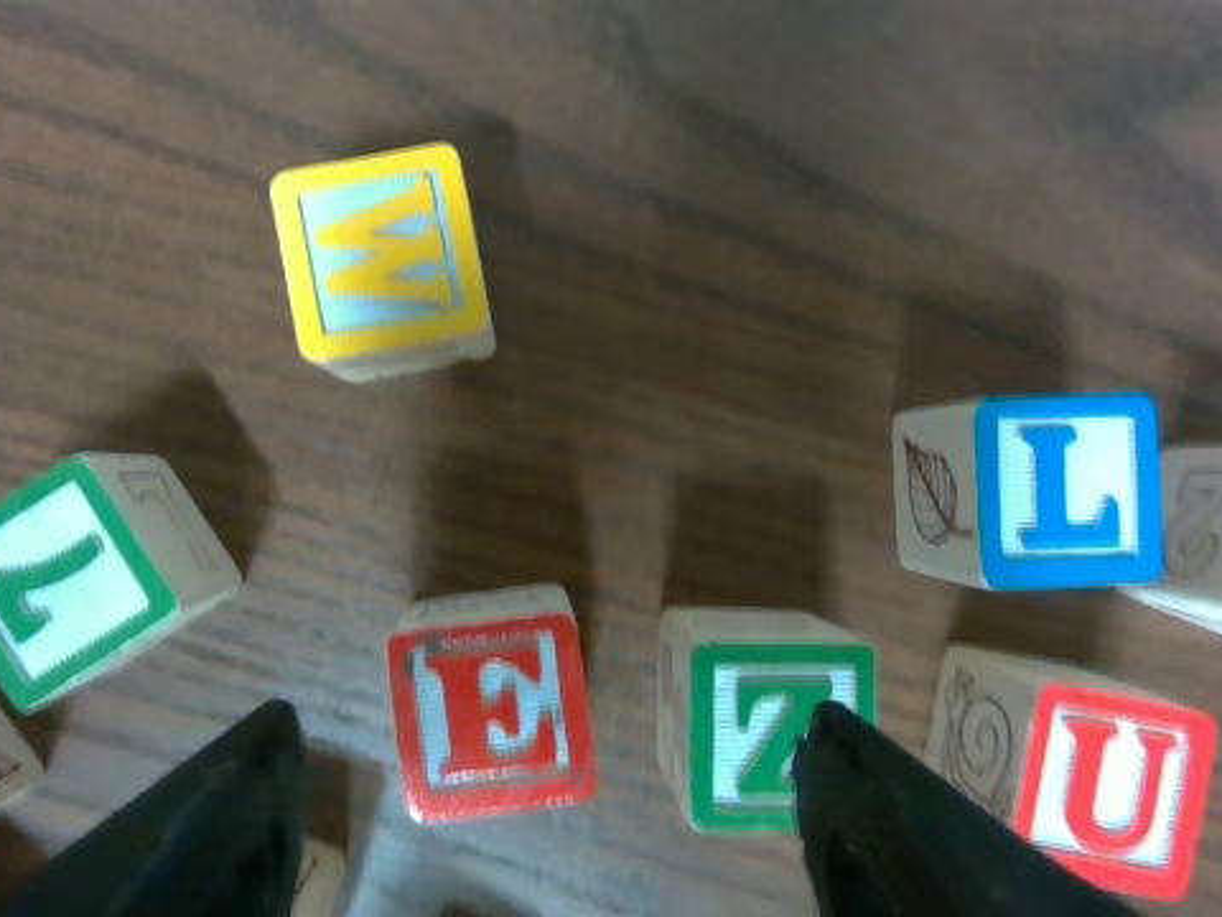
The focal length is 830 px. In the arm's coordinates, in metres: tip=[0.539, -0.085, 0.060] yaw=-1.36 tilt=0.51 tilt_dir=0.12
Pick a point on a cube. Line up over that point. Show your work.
Cube: pixel (490, 686)
Going straight down, the gripper lands at: (526, 689)
Error right in the image ≈ -0.005 m
Error up in the image ≈ 0.001 m
Image right, in the arm's axes = (cos(yaw), sin(yaw)) = (cos(-1.36), sin(-1.36)) = (0.209, -0.978)
Image up, in the arm's axes = (-sin(yaw), cos(yaw)) = (0.978, 0.209)
Move = error right × image right + error up × image up = -0.005 × (0.209, -0.978) + 0.001 × (0.978, 0.209) = (0.000, 0.005) m
New position = tip + move = (0.539, -0.085) + (0.000, 0.005) = (0.539, -0.080) m
Length of the move = √(0.000² + 0.005²) = 0.005 m
Lined up before the move (within 0.02 m)? 0.005 < 0.02, so yes
